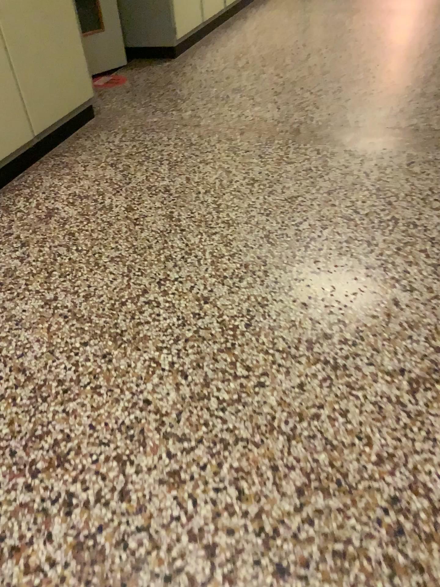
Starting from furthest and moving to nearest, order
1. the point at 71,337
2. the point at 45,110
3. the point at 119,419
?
the point at 45,110 > the point at 71,337 > the point at 119,419

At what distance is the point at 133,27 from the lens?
4035 millimetres

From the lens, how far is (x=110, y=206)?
232 centimetres

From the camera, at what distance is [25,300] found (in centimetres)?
182

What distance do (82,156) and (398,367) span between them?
6.91ft

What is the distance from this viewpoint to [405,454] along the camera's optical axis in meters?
1.23

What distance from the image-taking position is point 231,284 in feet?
5.94

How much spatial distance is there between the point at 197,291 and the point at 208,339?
25cm

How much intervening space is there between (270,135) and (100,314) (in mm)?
1650

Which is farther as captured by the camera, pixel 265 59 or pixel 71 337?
pixel 265 59

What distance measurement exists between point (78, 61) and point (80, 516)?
2.58 metres

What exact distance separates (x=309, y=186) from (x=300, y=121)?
0.82 meters

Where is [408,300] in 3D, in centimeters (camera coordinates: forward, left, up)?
(166, -65, -4)

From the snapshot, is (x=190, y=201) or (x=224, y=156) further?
(x=224, y=156)

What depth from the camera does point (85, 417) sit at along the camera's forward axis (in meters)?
1.40

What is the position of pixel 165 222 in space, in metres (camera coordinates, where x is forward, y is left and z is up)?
(2.18, 0.24, 0.29)

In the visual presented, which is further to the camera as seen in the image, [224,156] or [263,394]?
[224,156]

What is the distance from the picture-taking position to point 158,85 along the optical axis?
3699 millimetres

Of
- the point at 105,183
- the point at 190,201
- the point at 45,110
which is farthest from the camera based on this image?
the point at 45,110

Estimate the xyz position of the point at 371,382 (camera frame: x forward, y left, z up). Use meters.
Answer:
(1.42, -0.44, -0.28)

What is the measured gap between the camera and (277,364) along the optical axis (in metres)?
1.50

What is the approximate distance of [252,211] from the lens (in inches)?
86.7

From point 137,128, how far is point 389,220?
5.70 feet
